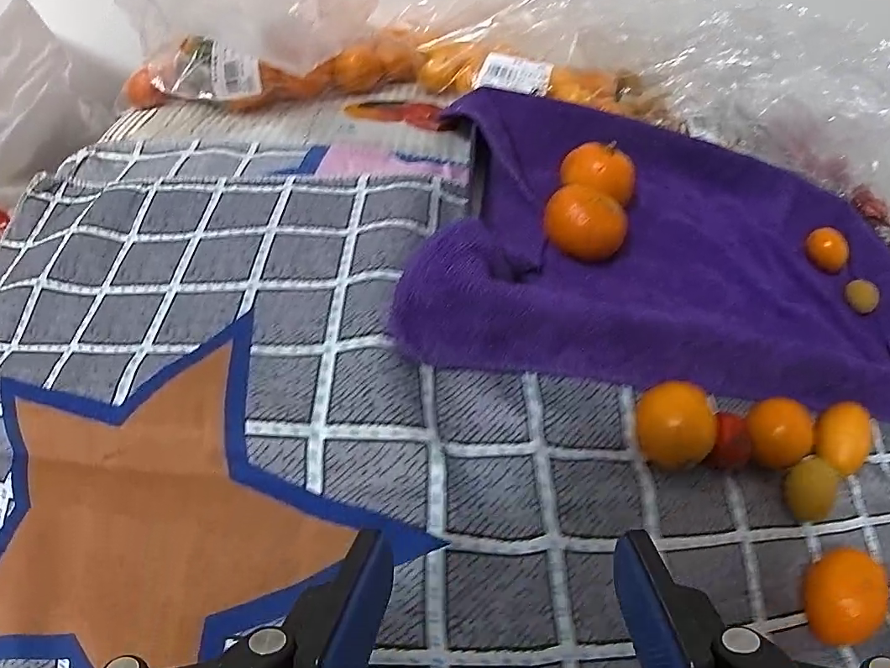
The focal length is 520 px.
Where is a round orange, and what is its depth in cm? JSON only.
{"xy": [672, 415], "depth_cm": 18.7}
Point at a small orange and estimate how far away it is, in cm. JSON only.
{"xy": [845, 590], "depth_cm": 15.8}
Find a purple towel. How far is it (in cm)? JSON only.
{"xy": [710, 294], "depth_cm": 26.7}
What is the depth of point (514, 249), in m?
0.241
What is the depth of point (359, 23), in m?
0.273
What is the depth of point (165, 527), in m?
0.143
